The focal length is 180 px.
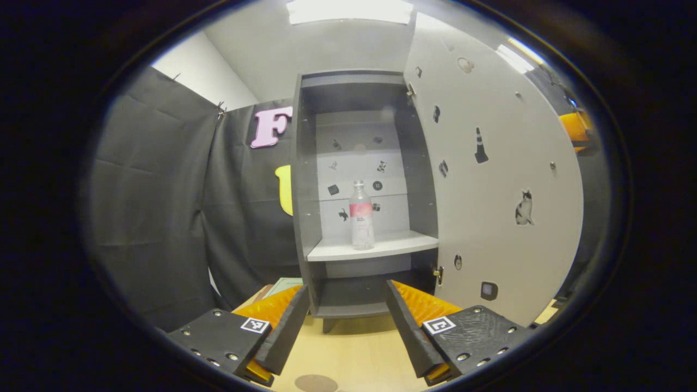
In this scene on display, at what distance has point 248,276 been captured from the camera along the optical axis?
33.76 inches

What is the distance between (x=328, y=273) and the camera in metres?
0.675

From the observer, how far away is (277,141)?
0.969 metres

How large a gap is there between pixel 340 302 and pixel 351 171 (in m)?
0.591

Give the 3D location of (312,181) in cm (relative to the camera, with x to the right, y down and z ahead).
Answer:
(-12.7, -6.8, 61.4)

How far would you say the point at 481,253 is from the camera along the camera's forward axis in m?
0.231

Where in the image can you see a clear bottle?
[362,216]

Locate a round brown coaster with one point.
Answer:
[316,383]

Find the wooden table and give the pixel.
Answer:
[354,353]

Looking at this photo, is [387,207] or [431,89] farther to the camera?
[387,207]

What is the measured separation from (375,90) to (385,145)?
296 millimetres

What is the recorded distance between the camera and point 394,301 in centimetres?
10.9

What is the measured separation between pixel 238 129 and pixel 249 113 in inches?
6.58

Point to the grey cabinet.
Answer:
[305, 179]

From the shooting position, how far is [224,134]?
3.065 feet

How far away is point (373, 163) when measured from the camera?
0.748 metres

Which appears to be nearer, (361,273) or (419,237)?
(419,237)

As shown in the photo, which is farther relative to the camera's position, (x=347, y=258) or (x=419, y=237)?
(x=419, y=237)

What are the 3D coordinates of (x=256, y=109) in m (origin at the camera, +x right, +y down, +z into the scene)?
(-0.682, -0.755, 1.011)

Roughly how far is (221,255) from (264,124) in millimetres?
1008

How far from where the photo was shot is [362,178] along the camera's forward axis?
0.742 meters
